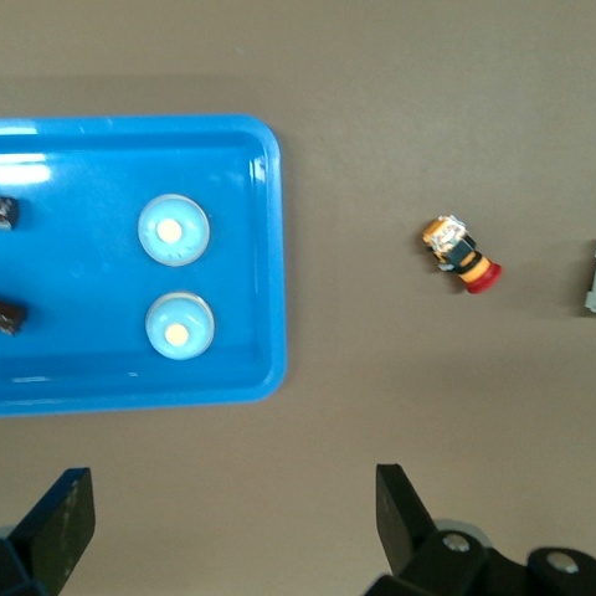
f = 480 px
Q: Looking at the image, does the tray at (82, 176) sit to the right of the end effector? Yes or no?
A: no
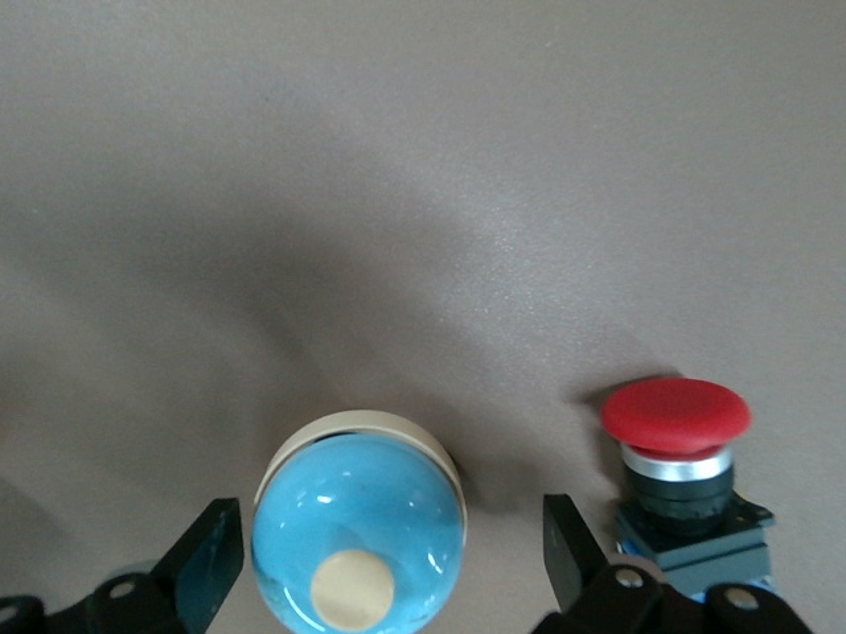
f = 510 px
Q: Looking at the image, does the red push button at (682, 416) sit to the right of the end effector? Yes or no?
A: yes
